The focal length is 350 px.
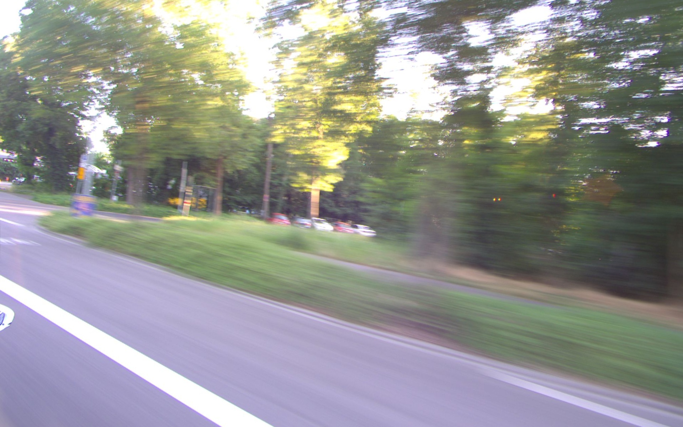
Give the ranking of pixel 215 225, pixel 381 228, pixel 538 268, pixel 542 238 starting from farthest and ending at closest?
pixel 381 228 > pixel 215 225 > pixel 538 268 > pixel 542 238

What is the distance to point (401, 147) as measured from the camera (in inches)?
275

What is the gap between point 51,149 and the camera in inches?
1293

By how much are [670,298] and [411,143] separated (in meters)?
11.0

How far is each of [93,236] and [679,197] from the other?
17.3m

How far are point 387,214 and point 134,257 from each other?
46.8 feet

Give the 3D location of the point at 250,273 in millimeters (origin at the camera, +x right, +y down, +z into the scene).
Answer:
(-1834, 957, 6947)

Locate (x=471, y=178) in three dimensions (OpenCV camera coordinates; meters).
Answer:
(4.65, -1.55, 12.72)

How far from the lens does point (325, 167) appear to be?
25.9m

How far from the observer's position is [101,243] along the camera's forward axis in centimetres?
952

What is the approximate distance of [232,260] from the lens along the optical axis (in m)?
7.44

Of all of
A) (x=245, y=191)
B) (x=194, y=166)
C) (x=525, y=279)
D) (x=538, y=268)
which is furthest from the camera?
(x=245, y=191)

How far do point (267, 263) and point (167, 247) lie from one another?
9.66 feet

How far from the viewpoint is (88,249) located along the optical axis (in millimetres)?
9259

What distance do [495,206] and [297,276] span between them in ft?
27.4

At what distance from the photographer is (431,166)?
588cm

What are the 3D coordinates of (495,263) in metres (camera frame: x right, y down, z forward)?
(5.56, 1.42, 12.78)

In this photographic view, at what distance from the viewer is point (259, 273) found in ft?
22.5

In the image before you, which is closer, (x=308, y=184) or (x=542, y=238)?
(x=542, y=238)

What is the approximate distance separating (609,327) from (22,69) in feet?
40.6

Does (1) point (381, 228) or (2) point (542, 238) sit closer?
(2) point (542, 238)

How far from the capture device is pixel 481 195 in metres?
12.7

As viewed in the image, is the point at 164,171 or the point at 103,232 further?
the point at 164,171
